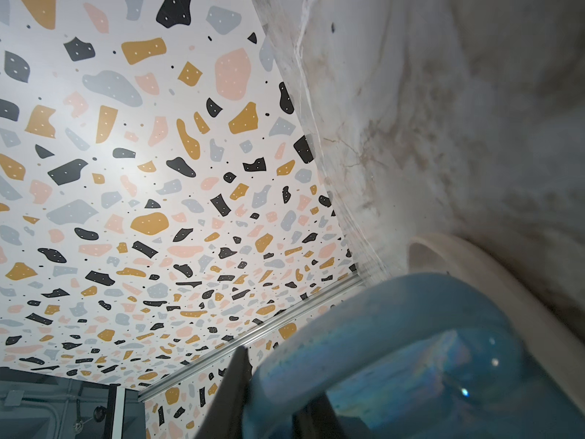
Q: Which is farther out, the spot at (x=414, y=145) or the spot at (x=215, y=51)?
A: The spot at (x=215, y=51), it's more distant.
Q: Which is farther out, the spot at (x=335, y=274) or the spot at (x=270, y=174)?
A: The spot at (x=335, y=274), it's more distant.
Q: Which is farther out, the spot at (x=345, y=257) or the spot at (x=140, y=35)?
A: The spot at (x=345, y=257), it's more distant.
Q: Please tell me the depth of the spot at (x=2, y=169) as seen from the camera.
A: Around 0.309 m.
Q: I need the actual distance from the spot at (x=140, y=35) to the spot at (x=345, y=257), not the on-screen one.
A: The distance is about 0.676 m.
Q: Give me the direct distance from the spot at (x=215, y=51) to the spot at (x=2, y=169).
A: Estimated: 0.338 m.
